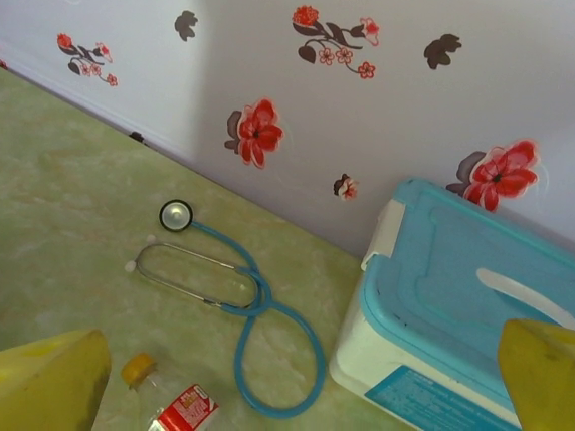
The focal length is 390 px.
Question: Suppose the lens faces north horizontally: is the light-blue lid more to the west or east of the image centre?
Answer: east

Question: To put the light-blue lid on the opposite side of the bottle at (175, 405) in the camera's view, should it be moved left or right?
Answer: left

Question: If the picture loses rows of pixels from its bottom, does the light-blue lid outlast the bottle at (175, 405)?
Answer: yes

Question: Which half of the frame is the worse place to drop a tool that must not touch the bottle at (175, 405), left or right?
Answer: left

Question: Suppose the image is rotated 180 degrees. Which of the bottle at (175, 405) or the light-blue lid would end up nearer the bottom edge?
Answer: the light-blue lid

